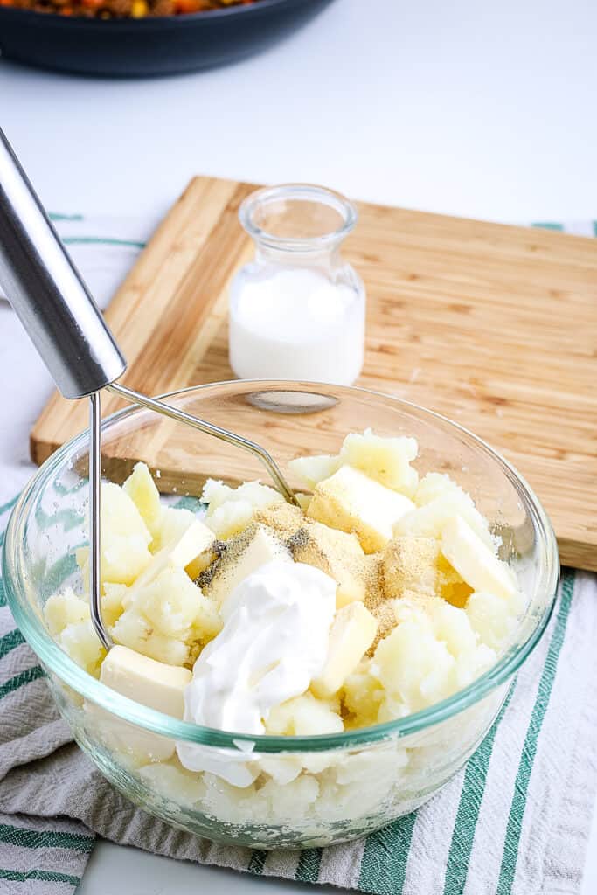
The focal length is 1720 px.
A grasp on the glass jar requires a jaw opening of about 7.1 cm.
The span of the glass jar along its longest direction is 10.5 cm.
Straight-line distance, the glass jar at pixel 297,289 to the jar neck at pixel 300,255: 1.9 cm.
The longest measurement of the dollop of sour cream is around 8.9 cm.
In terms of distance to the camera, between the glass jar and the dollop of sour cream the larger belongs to the glass jar.
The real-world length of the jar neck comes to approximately 4.6 cm.
